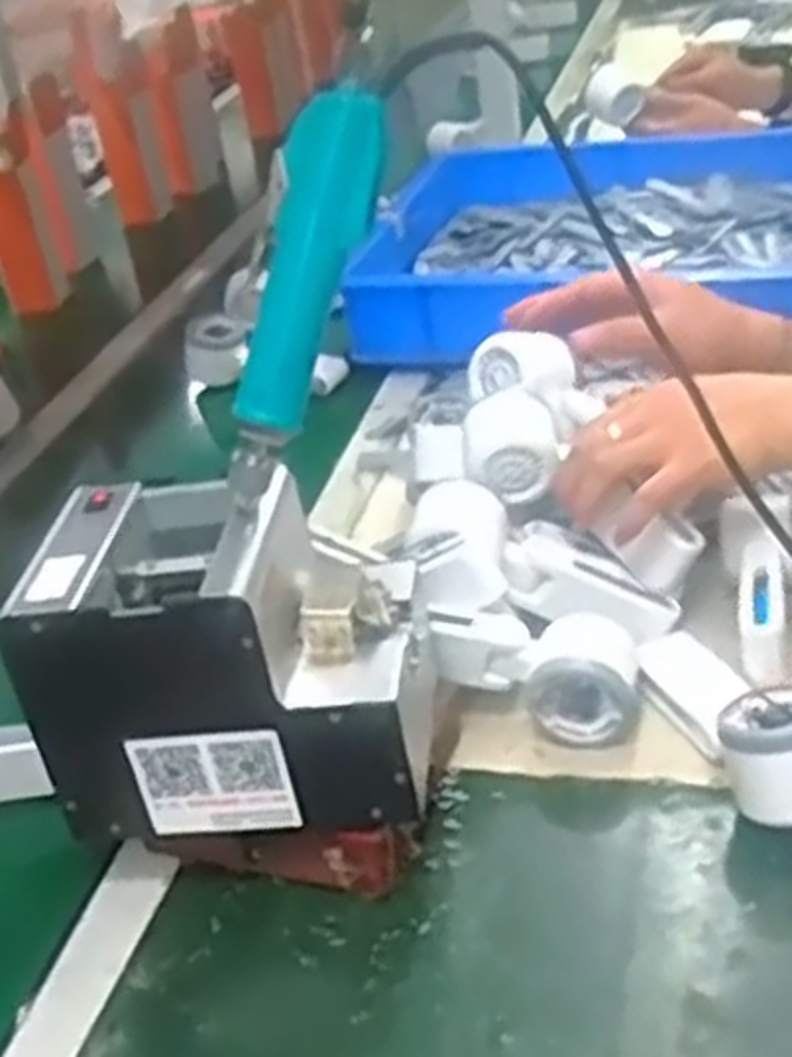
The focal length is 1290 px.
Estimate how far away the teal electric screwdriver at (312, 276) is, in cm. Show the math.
Edge pixels: (348, 82), (281, 435)
True size across the view: about 16.7 cm
Size in pixels = sqrt((348 - 281)^2 + (435 - 82)^2) = 359 px
Distance = focal length * true size / size in pixels = 1290 * 16.7 / 359 = 60.0 cm
